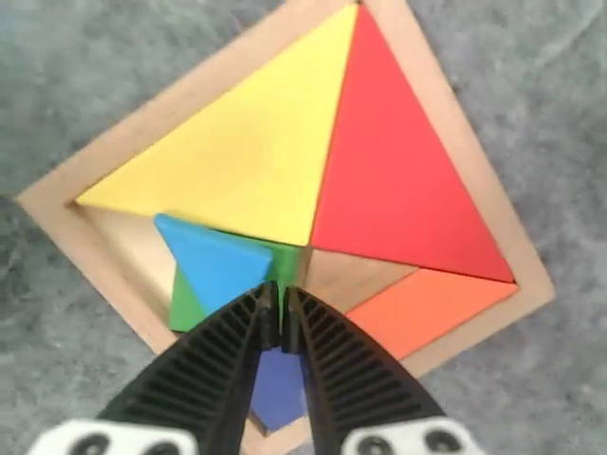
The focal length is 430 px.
[request] Give the depth of the red triangle at <389, 181> relative to the camera.
[reply] 5.0 inches
[request] Would the square wooden tray at <90, 248> be more than 3 inches from the camera in this shot? (yes/no)
[reply] yes
[request] Say how far the red triangle at <389, 181> is from the yellow triangle at <238, 153>.
[reply] 1.8 inches
[request] How far do you reckon the blue triangle at <213, 266> is from the square wooden tray at <90, 248>?
[reply] 1.5 inches
[request] What's the distance to the yellow triangle at <238, 153> from the camera position?
[reply] 4.9 inches
[request] Find the depth of the blue triangle at <213, 266>.
[reply] 4.9 inches
